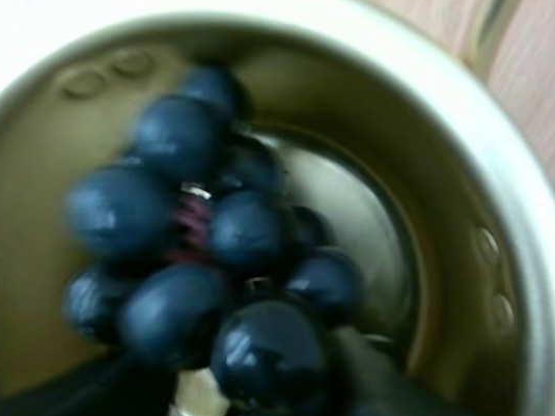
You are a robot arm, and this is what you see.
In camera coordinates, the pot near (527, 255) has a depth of 7.2 cm.
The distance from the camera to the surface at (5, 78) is 9.4 cm.
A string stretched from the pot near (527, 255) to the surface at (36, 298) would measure 14.5 cm.
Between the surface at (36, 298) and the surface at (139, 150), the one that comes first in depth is the surface at (139, 150).
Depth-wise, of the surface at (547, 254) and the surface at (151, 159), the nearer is the surface at (547, 254).
